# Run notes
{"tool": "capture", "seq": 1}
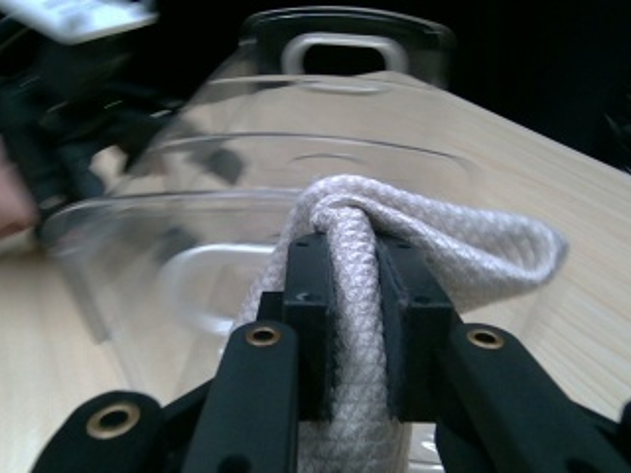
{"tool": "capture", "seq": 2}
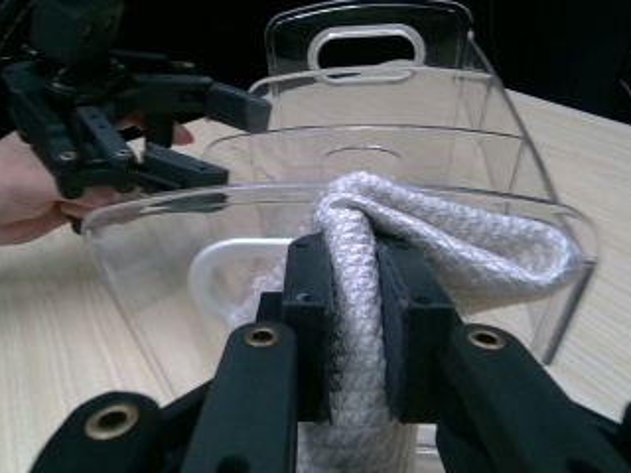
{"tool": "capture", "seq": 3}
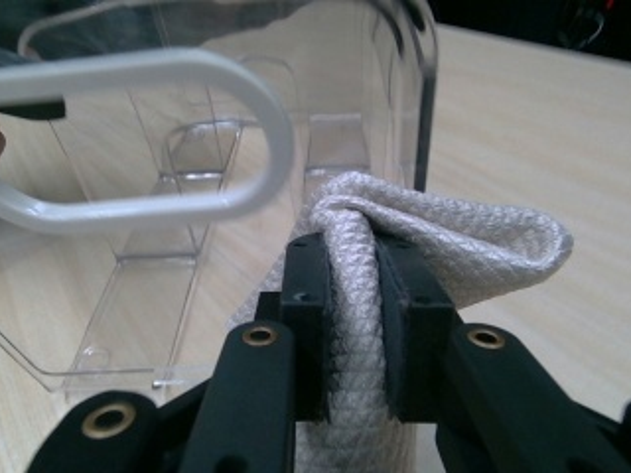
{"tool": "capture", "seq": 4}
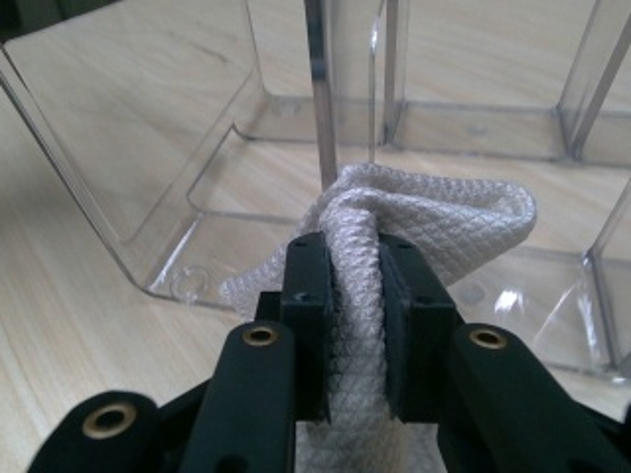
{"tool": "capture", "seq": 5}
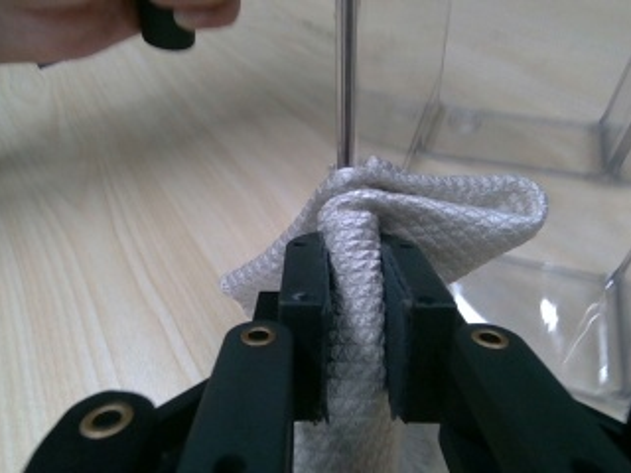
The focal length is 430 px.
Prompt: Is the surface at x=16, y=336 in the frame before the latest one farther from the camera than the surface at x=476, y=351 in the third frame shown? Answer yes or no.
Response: yes

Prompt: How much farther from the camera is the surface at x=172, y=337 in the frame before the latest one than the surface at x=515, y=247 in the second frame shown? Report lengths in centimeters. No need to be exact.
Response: 5 cm

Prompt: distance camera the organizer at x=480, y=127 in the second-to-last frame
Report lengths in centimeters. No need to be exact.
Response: approximately 22 cm

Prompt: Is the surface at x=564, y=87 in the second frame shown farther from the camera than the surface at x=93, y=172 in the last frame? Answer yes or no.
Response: yes

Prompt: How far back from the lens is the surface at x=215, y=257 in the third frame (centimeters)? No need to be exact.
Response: approximately 24 cm

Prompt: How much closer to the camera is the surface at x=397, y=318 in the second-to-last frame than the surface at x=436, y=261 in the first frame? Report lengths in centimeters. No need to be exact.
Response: 3 cm

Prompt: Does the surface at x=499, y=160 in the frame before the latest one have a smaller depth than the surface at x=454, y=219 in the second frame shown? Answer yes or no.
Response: no

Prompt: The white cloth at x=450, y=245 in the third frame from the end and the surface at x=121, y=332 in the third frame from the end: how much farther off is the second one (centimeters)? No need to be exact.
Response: approximately 10 cm

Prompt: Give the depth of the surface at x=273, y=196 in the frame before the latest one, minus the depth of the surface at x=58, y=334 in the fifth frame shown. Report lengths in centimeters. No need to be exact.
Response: 4 cm

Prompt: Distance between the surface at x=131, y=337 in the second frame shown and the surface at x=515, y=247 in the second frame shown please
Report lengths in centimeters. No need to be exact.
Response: approximately 24 cm

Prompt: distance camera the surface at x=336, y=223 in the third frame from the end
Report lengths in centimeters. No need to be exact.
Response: approximately 10 cm

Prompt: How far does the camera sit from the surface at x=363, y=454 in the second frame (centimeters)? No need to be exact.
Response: approximately 8 cm

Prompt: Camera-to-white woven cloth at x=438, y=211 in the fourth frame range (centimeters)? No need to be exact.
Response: approximately 10 cm

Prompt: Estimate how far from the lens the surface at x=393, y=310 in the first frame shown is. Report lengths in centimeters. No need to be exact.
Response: approximately 8 cm

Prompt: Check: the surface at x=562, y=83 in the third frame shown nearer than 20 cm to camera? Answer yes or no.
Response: no

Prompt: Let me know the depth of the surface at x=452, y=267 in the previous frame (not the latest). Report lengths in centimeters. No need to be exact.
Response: approximately 11 cm

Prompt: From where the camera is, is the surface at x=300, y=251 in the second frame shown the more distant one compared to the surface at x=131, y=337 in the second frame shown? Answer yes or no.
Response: no

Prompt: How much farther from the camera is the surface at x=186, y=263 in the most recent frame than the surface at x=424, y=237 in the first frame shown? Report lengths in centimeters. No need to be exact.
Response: 7 cm

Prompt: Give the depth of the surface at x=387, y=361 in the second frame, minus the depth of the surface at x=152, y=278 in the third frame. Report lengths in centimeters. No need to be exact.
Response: -15 cm

